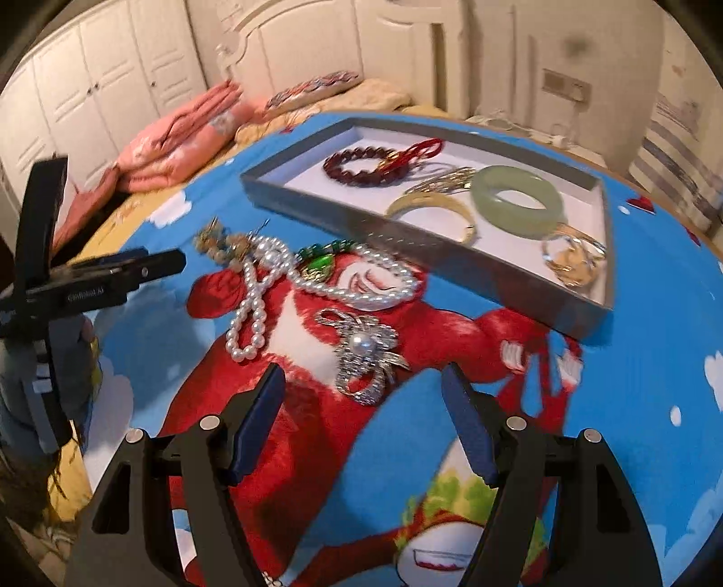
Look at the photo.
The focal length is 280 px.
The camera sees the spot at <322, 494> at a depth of 96 mm.
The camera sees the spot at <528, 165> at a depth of 211 mm.
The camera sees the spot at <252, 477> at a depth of 102 mm.
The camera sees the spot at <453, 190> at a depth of 212 mm.
